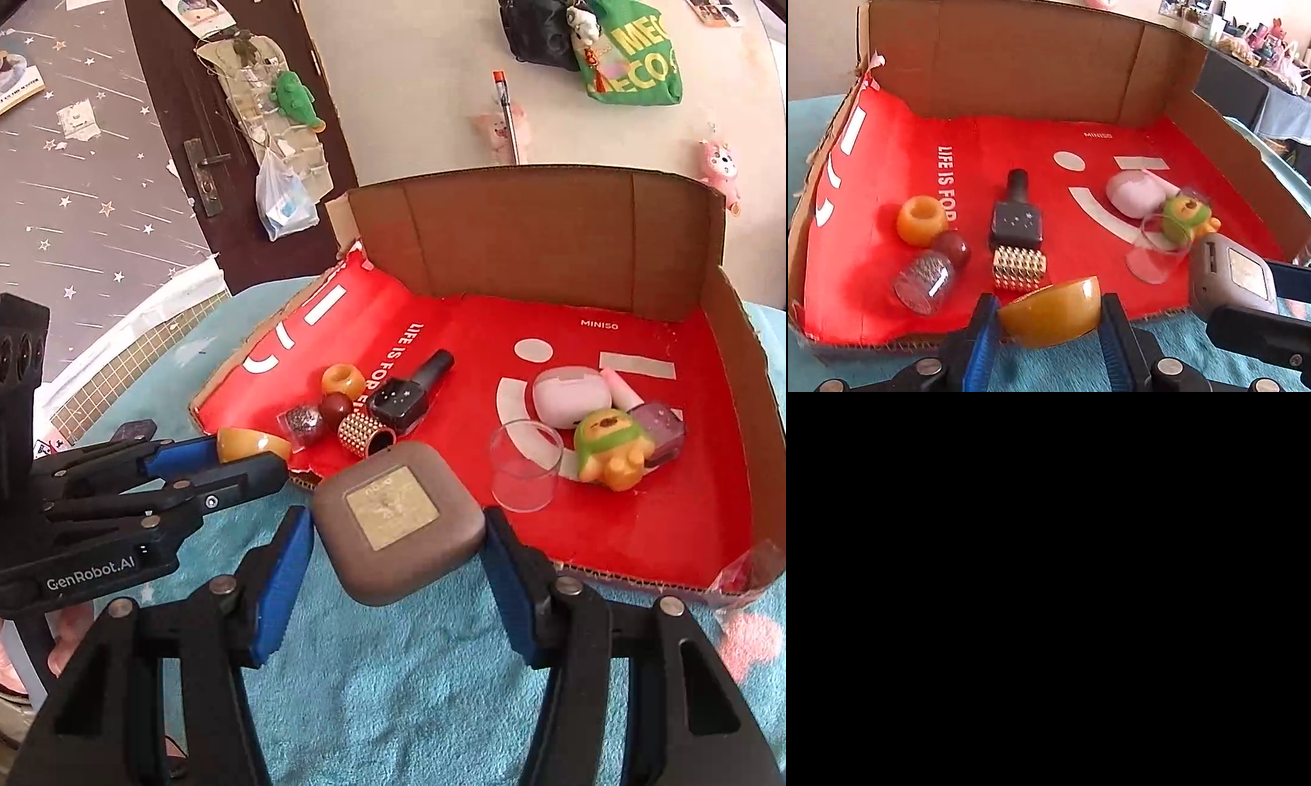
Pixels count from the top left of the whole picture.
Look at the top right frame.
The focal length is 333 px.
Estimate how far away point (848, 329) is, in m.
0.144
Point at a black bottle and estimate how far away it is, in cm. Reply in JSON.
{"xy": [1016, 220], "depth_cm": 21.7}
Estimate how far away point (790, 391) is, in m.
0.122
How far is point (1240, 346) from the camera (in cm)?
10.5
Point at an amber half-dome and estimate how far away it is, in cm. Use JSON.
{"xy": [1053, 315], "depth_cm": 10.2}
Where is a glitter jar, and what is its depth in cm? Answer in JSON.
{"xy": [925, 287], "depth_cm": 16.6}
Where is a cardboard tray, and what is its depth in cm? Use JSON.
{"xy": [1028, 53], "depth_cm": 30.7}
